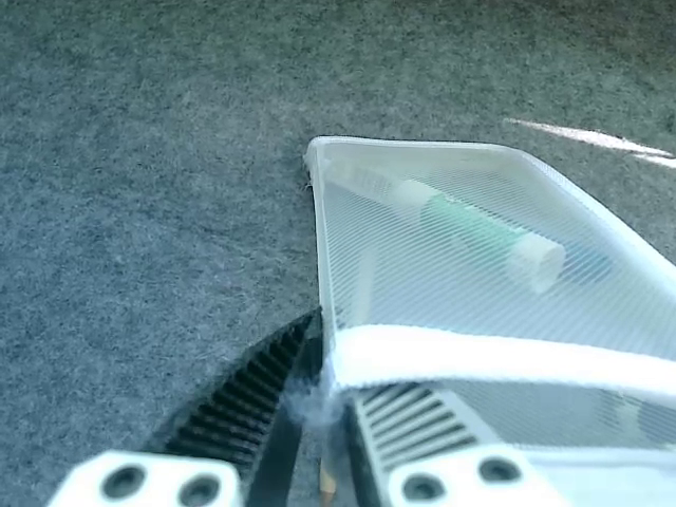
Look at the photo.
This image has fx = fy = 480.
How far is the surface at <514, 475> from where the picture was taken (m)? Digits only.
0.074
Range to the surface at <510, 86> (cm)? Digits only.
29.7
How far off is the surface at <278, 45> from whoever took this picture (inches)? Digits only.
12.0
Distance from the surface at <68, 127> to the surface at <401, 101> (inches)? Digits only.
7.9
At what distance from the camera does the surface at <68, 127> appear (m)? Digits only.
0.287
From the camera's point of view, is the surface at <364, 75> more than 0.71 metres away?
no
